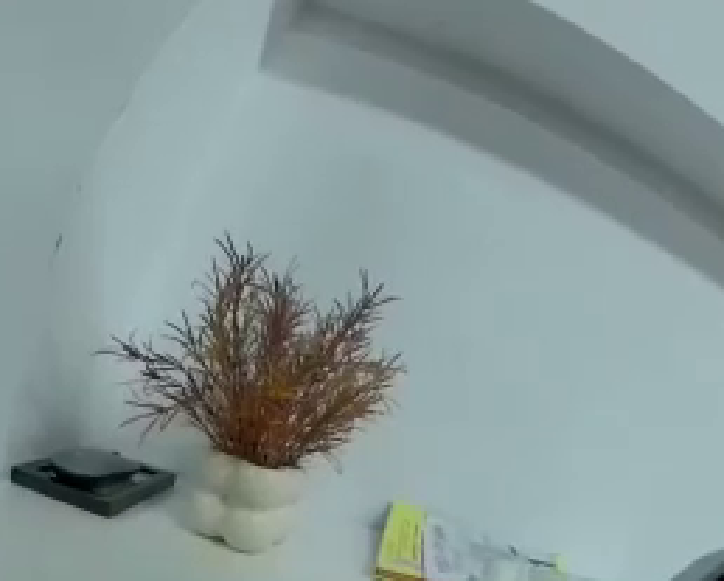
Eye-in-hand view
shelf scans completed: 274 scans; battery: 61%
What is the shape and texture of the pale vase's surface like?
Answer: It is bulgy, with rounded, bubble-like lobes.
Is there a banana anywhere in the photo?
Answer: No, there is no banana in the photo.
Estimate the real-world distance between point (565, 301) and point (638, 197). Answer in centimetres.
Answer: approximately 24.4 centimeters
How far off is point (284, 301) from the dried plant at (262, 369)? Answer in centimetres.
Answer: approximately 5.8 centimeters
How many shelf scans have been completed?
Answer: 274 scans
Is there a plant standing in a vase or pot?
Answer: Yes, a reddish-brown plant stands in a pale vase.
